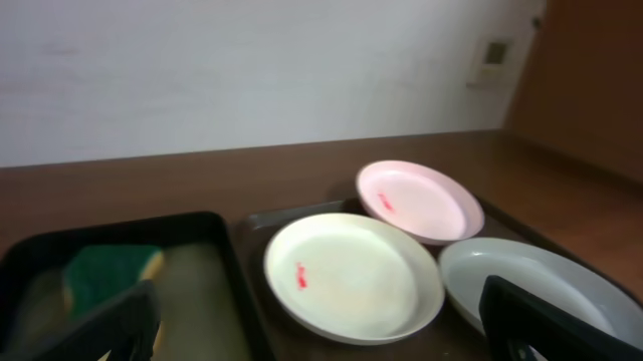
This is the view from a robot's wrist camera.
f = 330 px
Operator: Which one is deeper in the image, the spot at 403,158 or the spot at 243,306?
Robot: The spot at 403,158.
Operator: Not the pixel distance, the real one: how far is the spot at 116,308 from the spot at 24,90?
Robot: About 22.0 inches.
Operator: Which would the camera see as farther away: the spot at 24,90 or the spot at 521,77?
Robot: The spot at 521,77.
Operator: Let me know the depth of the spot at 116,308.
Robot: About 3.0 inches.
